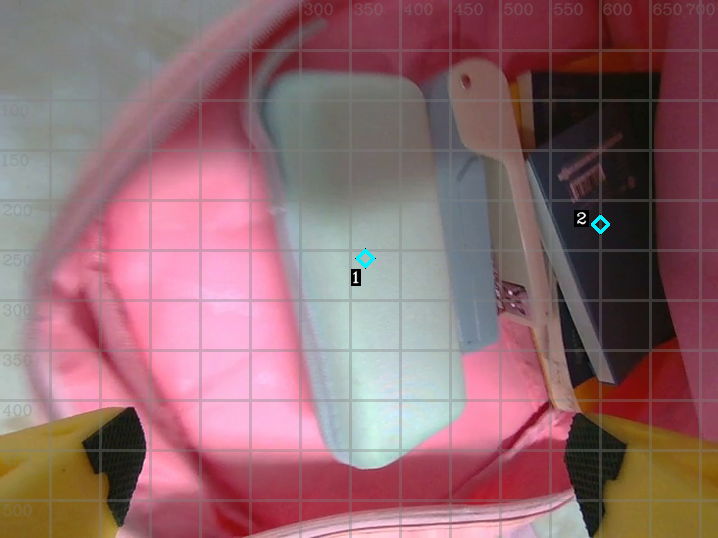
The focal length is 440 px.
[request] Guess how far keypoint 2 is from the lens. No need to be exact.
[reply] It's roughly 253 millimeters from the lens.
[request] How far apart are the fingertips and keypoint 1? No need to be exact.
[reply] Distance is 102 millimeters.
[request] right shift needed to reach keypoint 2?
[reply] yes
